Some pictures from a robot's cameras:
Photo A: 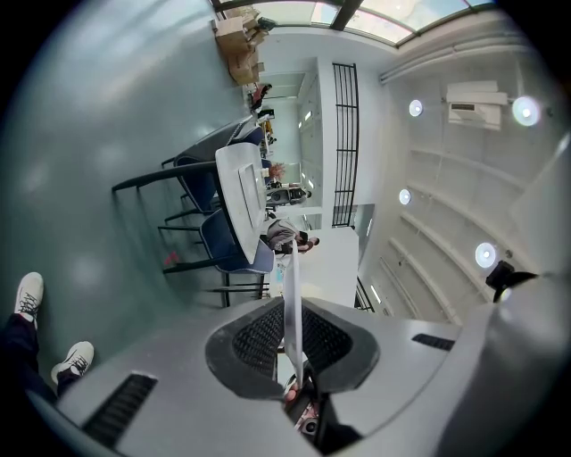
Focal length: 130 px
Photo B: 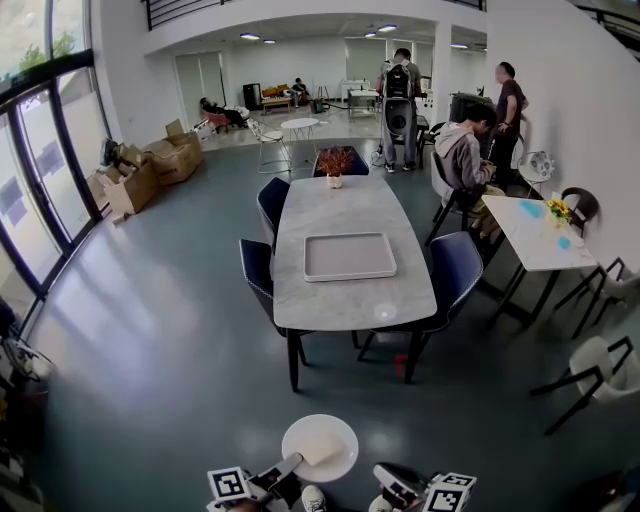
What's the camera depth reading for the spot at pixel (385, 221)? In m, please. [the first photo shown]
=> around 5.14 m
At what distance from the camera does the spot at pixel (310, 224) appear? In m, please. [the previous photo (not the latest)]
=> around 5.87 m
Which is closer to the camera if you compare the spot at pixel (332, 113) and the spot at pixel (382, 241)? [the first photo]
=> the spot at pixel (332, 113)
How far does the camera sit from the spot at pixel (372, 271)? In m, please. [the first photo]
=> around 6.53 m
